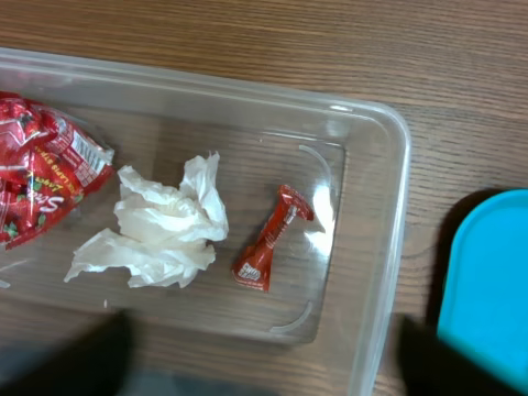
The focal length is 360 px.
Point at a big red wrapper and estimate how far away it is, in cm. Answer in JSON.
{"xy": [22, 165], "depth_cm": 25.1}
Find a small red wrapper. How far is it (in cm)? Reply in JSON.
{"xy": [270, 242], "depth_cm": 25.6}
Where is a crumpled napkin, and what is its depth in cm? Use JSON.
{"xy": [160, 224], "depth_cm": 22.9}
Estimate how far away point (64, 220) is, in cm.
28.1
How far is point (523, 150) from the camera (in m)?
0.26
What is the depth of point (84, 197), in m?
0.26
